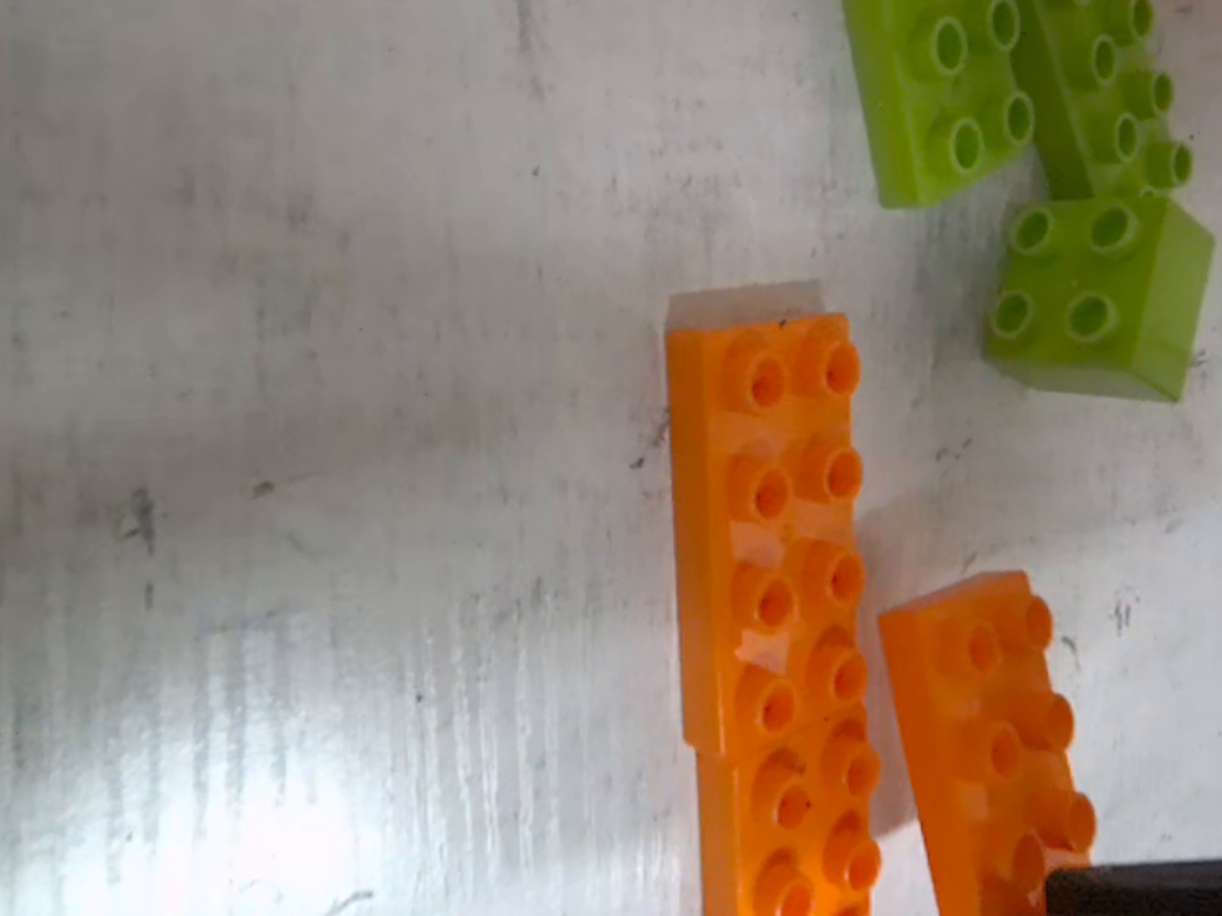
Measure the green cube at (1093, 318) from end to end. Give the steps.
True size ≈ 3.4 cm
Edges: (1077, 391), (1120, 197)
Size in the image = sqrt((1120 - 1077)^2 + (391 - 197)^2) = 199 px
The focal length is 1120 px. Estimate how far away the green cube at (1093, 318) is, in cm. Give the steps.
Depth = focal length * true size / size in the image = 1120 * 3.4 / 199 = 19.1 cm
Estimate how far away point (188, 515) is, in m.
0.130
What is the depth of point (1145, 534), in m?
0.264
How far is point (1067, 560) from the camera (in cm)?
24.4
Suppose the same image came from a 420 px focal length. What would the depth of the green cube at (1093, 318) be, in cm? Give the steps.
Depth = focal length * true size / size in the image = 420 * 3.4 / 199 = 7.2 cm
